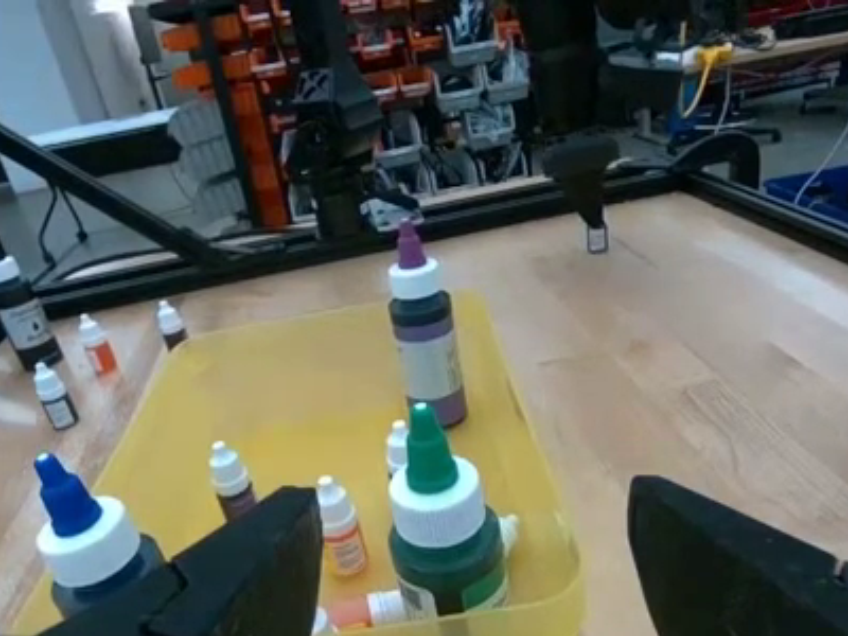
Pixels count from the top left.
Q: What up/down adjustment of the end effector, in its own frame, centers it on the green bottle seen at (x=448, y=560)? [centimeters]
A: 6.0 centimeters down.
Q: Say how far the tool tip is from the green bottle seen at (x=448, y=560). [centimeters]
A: 9.3 centimeters.
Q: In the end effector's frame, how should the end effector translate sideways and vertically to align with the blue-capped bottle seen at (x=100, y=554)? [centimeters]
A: 10.5 centimeters left / 6.6 centimeters down.
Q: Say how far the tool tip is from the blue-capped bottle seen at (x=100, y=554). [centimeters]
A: 14.9 centimeters.
